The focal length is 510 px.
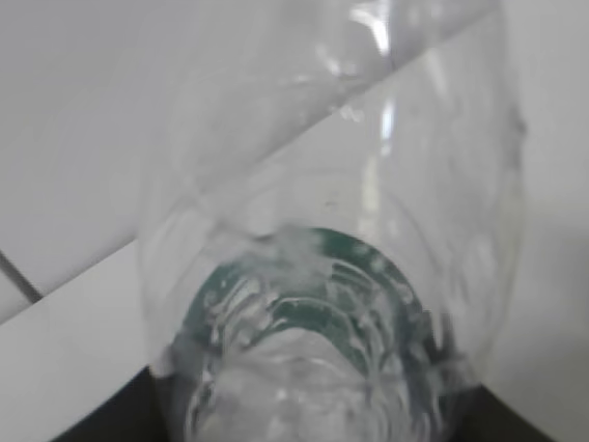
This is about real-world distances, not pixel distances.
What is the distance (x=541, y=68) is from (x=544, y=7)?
0.120 m

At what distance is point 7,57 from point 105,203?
0.385 feet

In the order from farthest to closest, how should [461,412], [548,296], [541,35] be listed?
[541,35], [548,296], [461,412]

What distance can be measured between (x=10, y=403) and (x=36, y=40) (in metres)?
0.218

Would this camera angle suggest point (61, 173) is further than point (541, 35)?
No

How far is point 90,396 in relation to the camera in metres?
0.313

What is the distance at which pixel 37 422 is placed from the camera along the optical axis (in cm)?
30.6

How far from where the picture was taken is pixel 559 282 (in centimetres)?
29.3

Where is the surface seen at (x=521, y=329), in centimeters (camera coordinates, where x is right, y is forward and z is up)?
(12.3, 27.6, -5.9)

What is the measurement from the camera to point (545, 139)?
38.0 cm

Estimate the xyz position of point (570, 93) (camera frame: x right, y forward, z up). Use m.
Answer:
(0.225, 0.413, 0.103)

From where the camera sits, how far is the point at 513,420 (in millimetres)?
81

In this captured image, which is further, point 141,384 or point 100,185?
point 100,185

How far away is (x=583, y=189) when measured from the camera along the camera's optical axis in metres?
0.339

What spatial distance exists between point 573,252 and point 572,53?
0.779ft

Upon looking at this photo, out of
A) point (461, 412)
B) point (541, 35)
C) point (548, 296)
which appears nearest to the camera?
point (461, 412)

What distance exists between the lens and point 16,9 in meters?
0.282

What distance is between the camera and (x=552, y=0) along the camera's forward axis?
20.83 inches

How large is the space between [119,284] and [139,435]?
32.1 centimetres

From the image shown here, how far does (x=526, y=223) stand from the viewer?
0.326m

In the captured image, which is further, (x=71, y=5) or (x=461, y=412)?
(x=71, y=5)

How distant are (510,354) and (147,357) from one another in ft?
0.700

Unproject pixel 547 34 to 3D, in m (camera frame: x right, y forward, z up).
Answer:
(0.240, 0.484, 0.177)
